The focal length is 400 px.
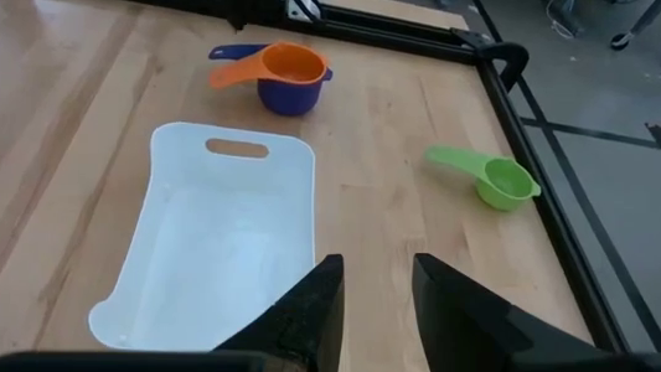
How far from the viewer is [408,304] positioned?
0.372m

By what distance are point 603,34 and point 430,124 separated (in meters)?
3.918

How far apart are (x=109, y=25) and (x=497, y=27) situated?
3.155 metres

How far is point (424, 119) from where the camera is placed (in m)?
0.568

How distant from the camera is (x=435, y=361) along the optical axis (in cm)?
8.5

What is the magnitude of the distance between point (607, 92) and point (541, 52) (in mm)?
536

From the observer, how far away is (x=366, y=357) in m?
0.330

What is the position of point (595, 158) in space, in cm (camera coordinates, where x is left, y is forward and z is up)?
(-150.5, 223.4, 15.7)

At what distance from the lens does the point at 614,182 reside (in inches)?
83.47

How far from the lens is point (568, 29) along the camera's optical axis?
3400mm

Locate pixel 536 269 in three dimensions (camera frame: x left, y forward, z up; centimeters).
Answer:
(-22.7, 43.2, -9.3)

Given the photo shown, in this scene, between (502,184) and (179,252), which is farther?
(502,184)

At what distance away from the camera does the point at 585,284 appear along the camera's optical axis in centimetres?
41.4

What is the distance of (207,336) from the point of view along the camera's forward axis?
0.313m

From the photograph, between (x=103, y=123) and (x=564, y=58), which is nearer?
(x=103, y=123)

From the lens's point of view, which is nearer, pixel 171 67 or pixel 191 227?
pixel 191 227

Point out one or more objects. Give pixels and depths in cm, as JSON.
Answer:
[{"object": "dark blue cup", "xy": [284, 97], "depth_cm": 47.9}]

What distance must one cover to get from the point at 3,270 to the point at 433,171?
437mm
